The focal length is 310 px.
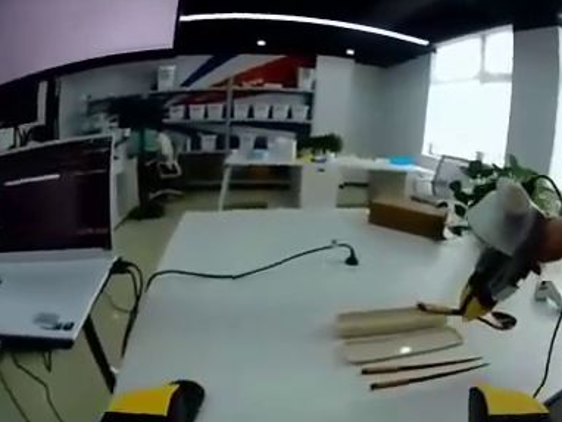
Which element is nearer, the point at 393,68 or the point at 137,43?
the point at 137,43

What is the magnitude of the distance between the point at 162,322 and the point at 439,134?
4397 mm

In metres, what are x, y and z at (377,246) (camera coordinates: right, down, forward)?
(0.314, 0.114, 0.982)

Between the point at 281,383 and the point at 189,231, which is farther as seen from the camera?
the point at 189,231

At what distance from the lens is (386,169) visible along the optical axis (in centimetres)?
348.3

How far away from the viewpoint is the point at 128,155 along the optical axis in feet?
13.600

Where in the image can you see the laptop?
[46,246]

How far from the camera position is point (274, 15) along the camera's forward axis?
371.3 centimetres

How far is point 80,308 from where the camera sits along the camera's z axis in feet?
1.337

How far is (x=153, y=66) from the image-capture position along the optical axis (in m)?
5.640

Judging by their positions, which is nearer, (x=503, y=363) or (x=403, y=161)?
(x=503, y=363)

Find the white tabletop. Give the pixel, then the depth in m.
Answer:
(247, 318), 0.595 m

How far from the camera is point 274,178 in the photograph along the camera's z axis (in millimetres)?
5456

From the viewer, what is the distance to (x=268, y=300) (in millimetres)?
662

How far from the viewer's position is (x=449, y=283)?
72.5 cm

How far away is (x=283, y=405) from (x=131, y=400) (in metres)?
0.360

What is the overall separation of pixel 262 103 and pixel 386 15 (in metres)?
2.758

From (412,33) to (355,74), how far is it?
5.799ft

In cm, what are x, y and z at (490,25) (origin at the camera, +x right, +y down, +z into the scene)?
(230.3, -234.8, 260.4)
